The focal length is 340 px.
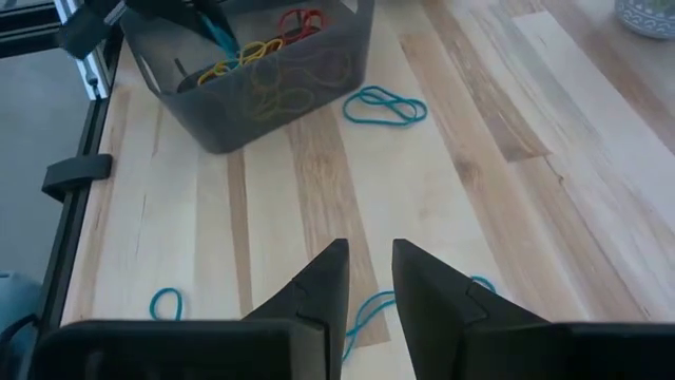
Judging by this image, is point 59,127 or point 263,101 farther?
point 59,127

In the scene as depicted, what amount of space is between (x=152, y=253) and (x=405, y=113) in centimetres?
25.1

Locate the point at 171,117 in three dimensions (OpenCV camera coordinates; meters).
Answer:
(-0.170, -0.075, 0.346)

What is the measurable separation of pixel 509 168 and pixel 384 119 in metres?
0.117

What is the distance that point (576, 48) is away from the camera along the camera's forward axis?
352mm

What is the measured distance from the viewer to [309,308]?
0.206 feet

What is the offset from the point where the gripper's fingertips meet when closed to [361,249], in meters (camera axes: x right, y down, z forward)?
(0.006, 0.025, 0.150)

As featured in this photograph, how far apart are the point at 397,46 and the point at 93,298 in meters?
0.365

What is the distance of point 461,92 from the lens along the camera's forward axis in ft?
1.092

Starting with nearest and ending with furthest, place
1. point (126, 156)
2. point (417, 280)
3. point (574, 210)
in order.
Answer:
point (417, 280)
point (574, 210)
point (126, 156)

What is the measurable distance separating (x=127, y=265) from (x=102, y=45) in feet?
0.998

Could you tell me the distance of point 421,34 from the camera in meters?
0.381

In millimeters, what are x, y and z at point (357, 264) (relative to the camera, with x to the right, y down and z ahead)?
(13, 53, 254)

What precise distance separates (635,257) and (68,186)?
0.464 metres

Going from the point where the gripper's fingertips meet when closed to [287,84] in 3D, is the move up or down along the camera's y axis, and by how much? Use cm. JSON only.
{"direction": "up", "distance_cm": 11.0}

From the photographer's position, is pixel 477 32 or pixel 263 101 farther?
pixel 477 32

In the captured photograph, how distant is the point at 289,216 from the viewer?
278 millimetres

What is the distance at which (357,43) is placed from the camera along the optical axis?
11.83 inches

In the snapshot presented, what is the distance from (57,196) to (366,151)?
0.932 ft

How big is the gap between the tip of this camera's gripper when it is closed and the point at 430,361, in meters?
0.040

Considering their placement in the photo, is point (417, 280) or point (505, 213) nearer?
point (417, 280)

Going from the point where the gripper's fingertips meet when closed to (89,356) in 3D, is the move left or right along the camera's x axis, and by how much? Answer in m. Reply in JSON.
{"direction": "left", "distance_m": 0.037}

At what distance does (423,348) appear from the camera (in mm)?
79

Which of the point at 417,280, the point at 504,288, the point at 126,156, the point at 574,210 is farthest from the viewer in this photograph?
the point at 126,156

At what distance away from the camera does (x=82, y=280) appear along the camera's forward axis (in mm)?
263

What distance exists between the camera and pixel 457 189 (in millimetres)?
279

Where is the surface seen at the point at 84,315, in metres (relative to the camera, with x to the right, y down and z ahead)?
(-0.187, 0.090, 0.249)
